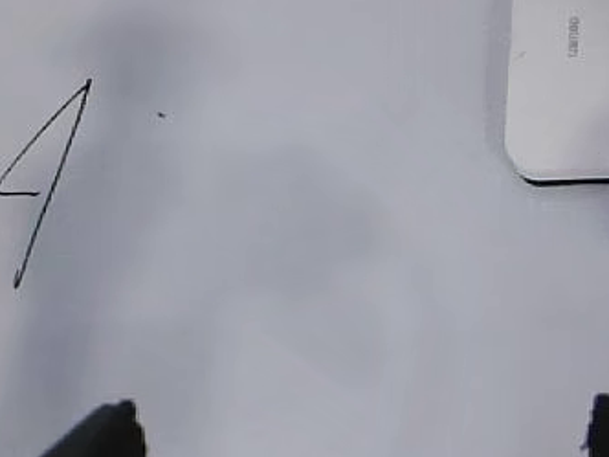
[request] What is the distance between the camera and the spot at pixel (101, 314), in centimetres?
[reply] Approximately 48.8 centimetres
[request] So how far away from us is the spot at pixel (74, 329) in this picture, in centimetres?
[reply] Approximately 49.0 centimetres
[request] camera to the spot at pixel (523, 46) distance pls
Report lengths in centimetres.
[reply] Approximately 43.4 centimetres
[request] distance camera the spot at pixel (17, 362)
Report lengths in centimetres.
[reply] Approximately 49.2 centimetres
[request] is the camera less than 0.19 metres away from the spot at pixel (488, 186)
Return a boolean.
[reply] False
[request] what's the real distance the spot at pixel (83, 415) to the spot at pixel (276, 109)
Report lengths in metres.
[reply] Approximately 0.195 metres
